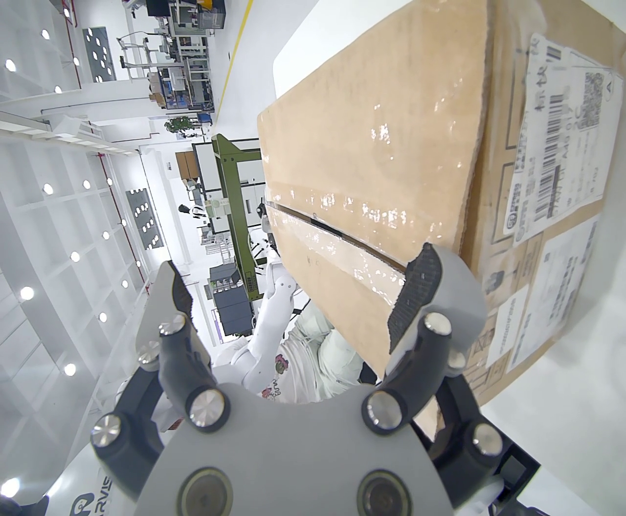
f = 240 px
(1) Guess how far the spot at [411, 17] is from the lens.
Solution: 8.2cm
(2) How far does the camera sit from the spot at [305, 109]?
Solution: 17.9cm
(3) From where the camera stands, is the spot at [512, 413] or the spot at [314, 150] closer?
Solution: The spot at [314, 150]
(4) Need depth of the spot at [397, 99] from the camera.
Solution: 9.8cm
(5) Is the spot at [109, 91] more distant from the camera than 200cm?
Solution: Yes
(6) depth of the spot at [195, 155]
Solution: 166.0cm
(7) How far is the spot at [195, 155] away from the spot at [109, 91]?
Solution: 569.7cm
